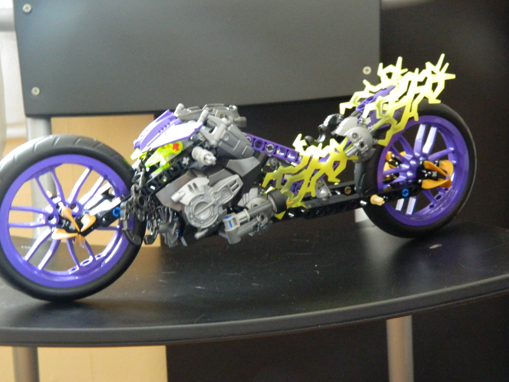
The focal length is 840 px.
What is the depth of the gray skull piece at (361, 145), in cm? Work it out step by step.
Opposite edges: (360, 125), (360, 160)
Actual span ≈ 2.1 cm
Apparent span = 160 − 125 = 35 px
Depth = focal length × actual span / apparent span = 840 × 2.1 / 35 = 50.4 cm
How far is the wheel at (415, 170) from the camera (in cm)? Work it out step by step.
Opposite edges: (421, 103), (420, 236)
Actual span ≈ 9.0 cm
Apparent span = √((421 − 420)² + (236 − 103)²) = 133 px
Depth = focal length × actual span / apparent span = 840 × 9.0 / 133 = 56.8 cm
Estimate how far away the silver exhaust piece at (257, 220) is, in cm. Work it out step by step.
Opposite edges: (222, 236), (286, 196)
Actual span ≈ 4.4 cm
Apparent span = √((286 − 222)² + (236 − 196)²) = 75 px
Depth = focal length × actual span / apparent span = 840 × 4.4 / 75 = 49.3 cm
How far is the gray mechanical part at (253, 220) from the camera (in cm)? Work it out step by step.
Opposite edges: (223, 236), (285, 196)
Actual span ≈ 4.3 cm
Apparent span = √((285 − 223)² + (236 − 196)²) = 74 px
Depth = focal length × actual span / apparent span = 840 × 4.3 / 74 = 48.8 cm
